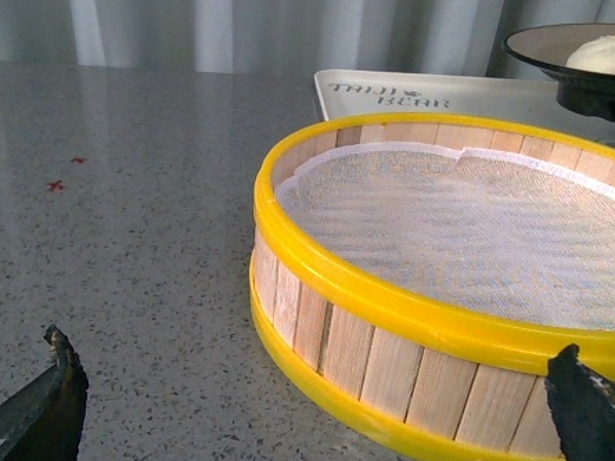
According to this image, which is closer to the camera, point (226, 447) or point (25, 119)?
point (226, 447)

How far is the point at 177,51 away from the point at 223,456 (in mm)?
606

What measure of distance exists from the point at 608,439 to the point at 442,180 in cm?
28.7

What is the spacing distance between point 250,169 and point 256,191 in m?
0.189

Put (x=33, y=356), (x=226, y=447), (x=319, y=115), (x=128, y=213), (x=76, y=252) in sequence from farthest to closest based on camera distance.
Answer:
(x=319, y=115) → (x=128, y=213) → (x=76, y=252) → (x=33, y=356) → (x=226, y=447)

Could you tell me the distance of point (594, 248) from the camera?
307mm

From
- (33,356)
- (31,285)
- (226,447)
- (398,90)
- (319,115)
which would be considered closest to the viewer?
(226,447)

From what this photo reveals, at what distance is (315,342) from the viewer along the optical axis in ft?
0.716

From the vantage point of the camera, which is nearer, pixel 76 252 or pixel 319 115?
pixel 76 252

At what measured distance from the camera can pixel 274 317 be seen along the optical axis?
0.787ft

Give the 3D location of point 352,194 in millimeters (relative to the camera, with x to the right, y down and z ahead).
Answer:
(26, -21, 334)

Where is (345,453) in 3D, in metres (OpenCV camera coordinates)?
(0.014, 0.085, 0.207)

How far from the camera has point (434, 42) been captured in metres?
0.710

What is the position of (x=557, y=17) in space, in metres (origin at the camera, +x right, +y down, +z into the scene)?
(0.295, -0.252, 0.691)

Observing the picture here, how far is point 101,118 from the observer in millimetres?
517

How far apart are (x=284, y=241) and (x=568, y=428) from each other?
0.446 feet

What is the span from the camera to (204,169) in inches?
16.83

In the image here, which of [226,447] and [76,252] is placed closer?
[226,447]

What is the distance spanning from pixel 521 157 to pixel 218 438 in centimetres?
26.2

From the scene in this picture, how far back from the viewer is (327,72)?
27.47 inches

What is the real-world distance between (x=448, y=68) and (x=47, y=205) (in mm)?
532

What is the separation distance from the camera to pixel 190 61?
27.70 inches

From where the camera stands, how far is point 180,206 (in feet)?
1.210
